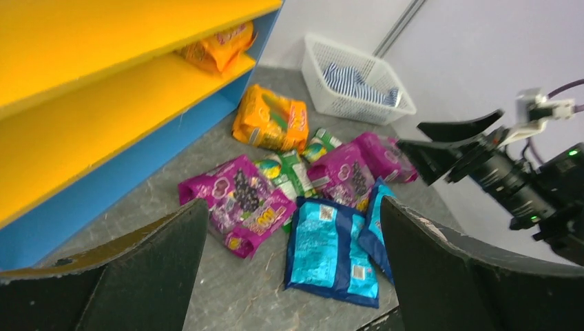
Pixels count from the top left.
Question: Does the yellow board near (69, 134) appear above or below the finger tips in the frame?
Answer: Above.

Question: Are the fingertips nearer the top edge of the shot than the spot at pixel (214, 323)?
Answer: Yes.

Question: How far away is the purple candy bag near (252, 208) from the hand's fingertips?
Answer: 370 millimetres.

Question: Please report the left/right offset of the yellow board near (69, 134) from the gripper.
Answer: 264 millimetres left.

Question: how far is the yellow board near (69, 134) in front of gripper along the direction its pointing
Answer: 171 millimetres.

